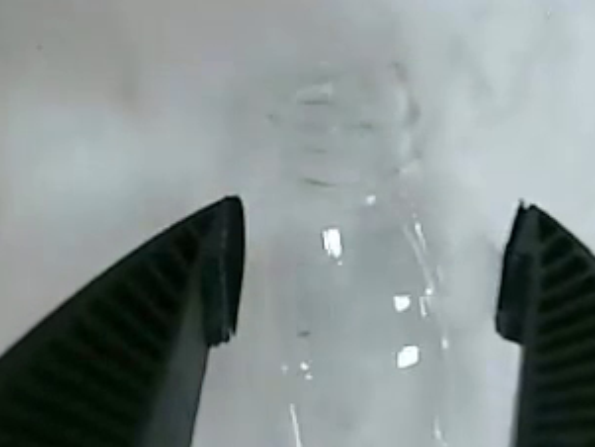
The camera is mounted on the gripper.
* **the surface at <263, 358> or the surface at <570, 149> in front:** the surface at <570, 149>
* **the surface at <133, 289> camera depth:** 113 mm
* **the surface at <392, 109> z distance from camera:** 136 mm
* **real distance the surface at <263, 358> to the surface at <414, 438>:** 32 mm
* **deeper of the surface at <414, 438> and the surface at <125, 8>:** the surface at <414, 438>
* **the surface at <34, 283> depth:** 159 mm
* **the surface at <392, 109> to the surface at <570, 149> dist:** 29 mm
